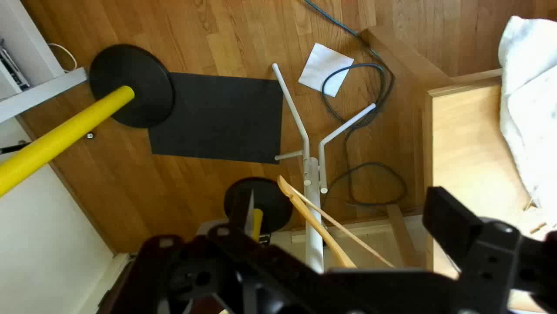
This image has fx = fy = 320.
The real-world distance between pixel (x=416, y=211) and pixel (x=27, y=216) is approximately 175.0 centimetres.
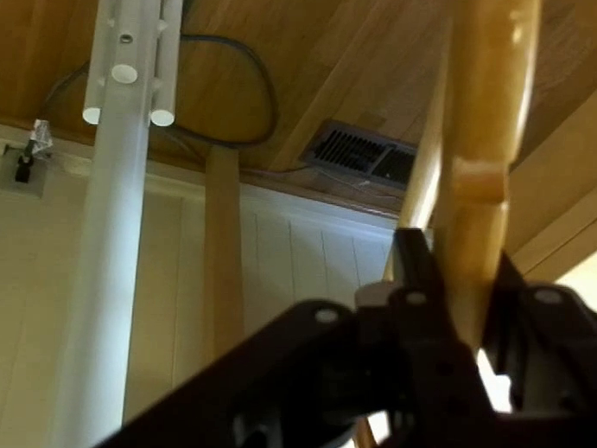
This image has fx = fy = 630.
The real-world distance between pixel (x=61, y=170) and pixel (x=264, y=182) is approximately 40.8 centimetres.
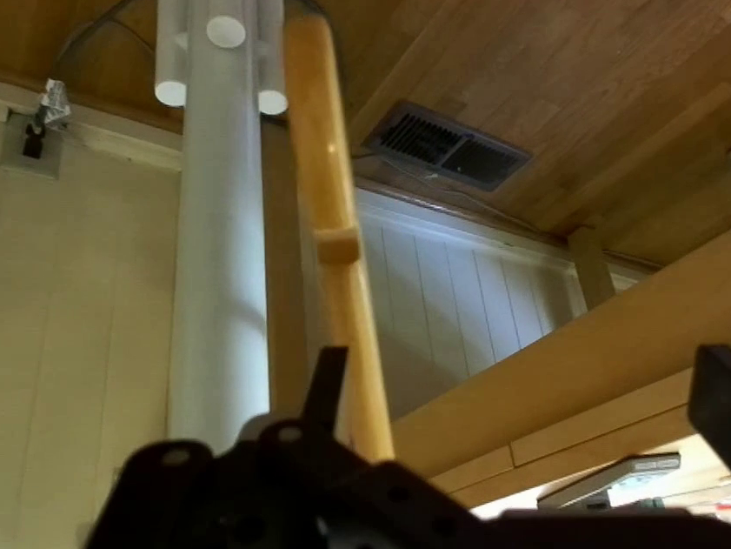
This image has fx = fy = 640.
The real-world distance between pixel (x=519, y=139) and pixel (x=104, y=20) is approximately 73.6 centimetres.
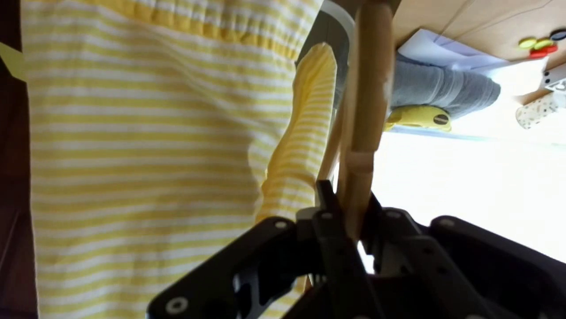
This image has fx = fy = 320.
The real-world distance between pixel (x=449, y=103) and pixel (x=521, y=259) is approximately 78.8 centimetres.
